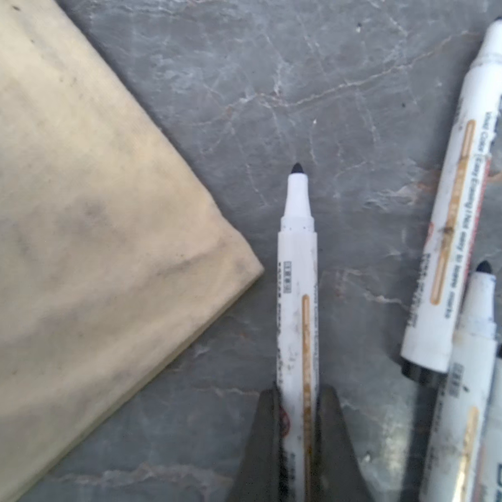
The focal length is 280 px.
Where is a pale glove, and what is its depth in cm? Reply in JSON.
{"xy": [14, 218], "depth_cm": 10.2}
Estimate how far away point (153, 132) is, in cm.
10.5
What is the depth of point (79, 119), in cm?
10.4
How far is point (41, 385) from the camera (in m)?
0.095
